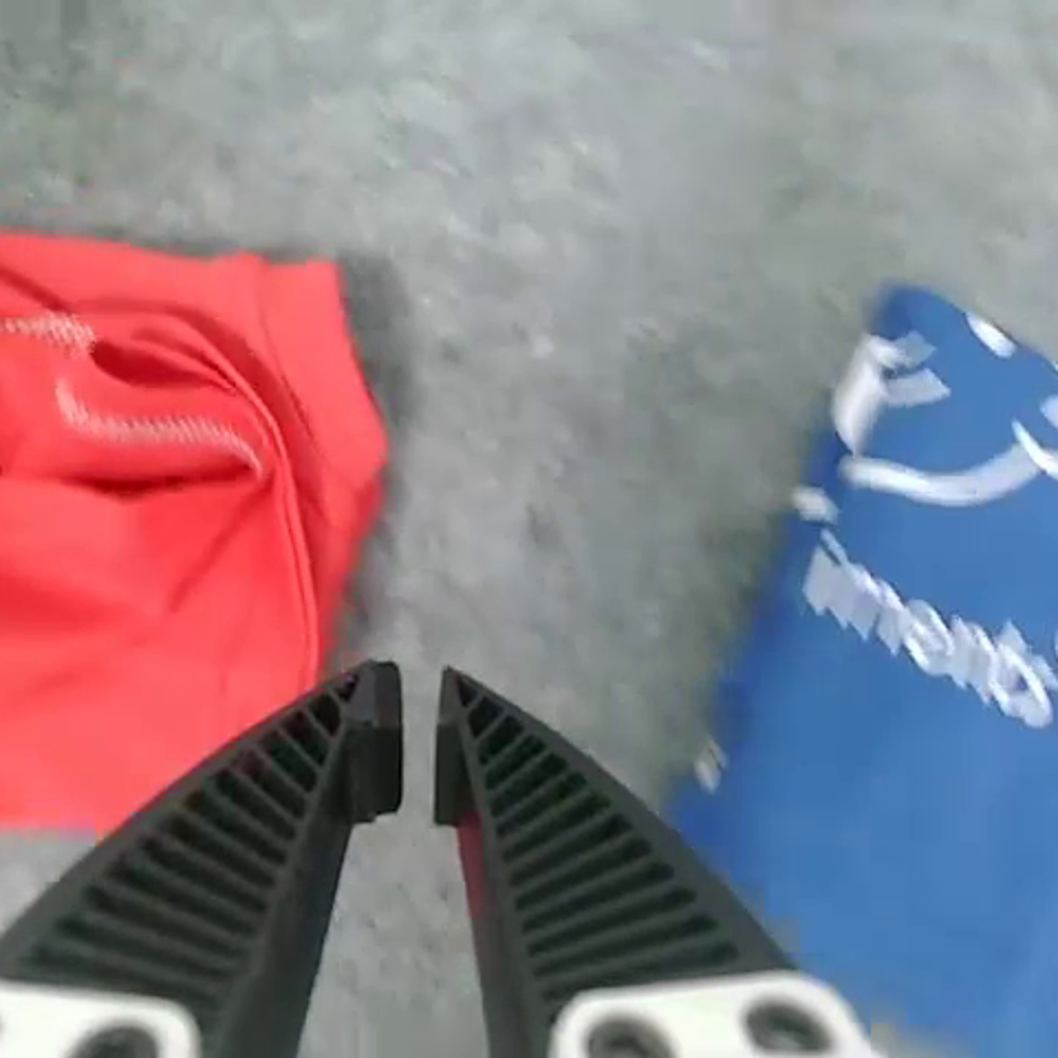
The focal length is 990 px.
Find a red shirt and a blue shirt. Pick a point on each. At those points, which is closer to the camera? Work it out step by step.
Red shirt: pixel (9, 574), depth: about 21.2 cm
Blue shirt: pixel (955, 730), depth: about 24.6 cm
Comparison: 21.2 < 24.6
Closer to the camera: red shirt
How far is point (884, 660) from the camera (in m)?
0.244
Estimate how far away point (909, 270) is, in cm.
27.7
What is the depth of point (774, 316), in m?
0.271
